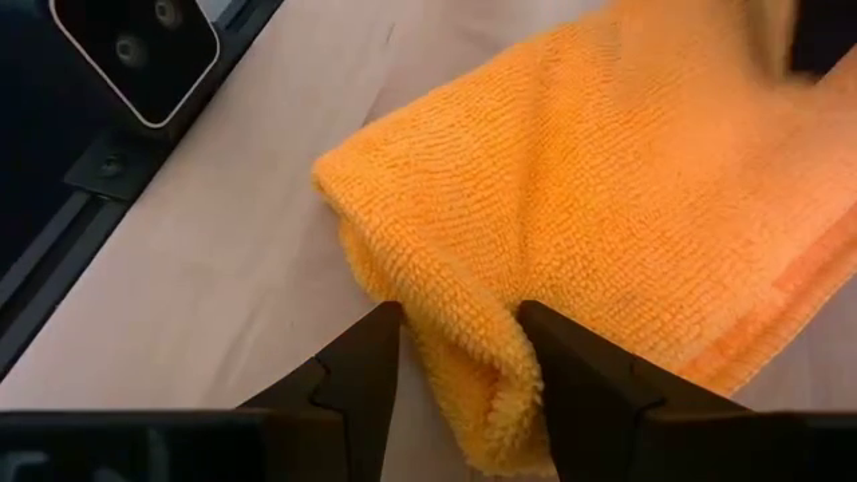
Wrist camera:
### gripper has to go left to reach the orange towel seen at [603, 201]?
No.

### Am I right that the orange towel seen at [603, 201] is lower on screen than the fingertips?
No.

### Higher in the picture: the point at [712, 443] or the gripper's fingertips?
The gripper's fingertips.

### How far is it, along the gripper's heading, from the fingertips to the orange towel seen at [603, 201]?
1.0 in.

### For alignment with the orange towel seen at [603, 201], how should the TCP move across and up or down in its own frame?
1.6 in right, then 0.9 in up.

